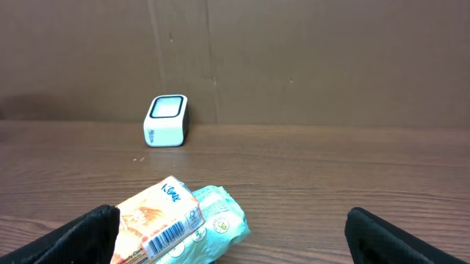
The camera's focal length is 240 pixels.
Measured at the fingertips, my distance to the orange Kleenex tissue pack @ x=162, y=217 is 0.102 metres.
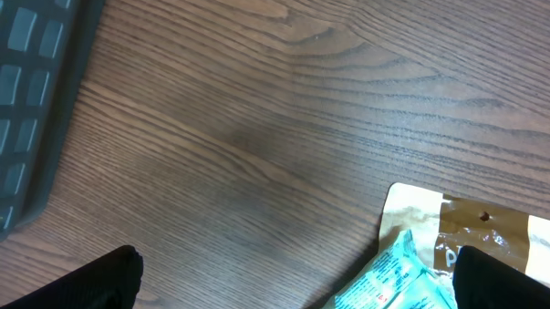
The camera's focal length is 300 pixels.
Measured at the fingertips, my distance to the brown-and-white packet @ x=532, y=242 is 0.243 metres.
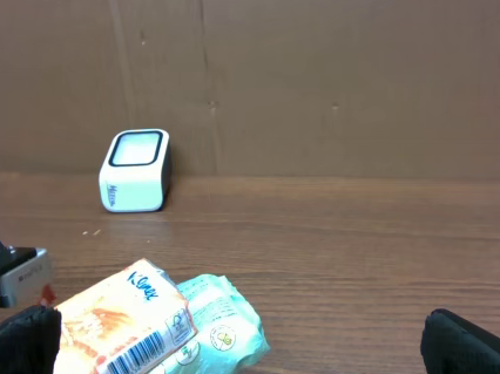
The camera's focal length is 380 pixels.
Measured at the fingertips, my distance to the teal pack @ x=228, y=346 is 0.103 metres.
